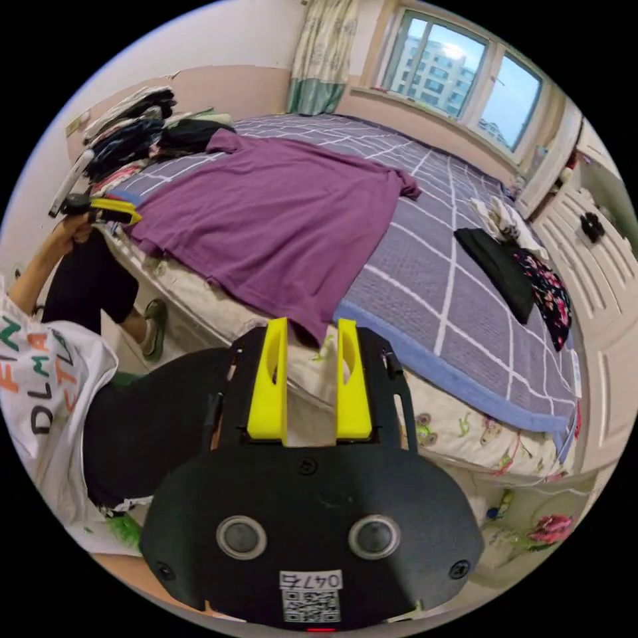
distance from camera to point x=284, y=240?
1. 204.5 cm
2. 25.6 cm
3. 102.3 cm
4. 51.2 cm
2. 25.6 cm

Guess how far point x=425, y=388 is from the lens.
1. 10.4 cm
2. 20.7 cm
2. 20.7 cm

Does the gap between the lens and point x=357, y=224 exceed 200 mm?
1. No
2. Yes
2. Yes

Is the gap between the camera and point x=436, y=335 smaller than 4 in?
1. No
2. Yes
1. No

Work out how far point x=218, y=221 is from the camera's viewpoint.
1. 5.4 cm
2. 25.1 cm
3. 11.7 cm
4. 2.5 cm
2. 25.1 cm

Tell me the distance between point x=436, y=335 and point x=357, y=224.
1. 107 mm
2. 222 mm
2. 222 mm

